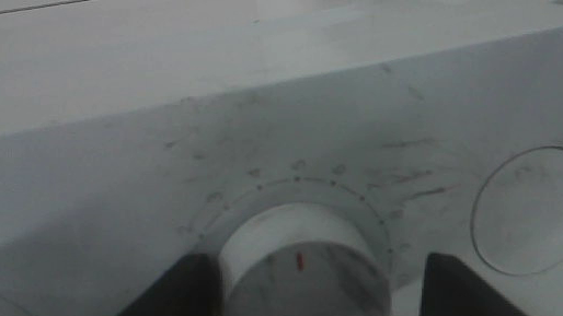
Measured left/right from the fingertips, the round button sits 0.056 m right.
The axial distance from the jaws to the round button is 0.021 m.
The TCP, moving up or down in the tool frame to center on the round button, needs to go 0.010 m up.
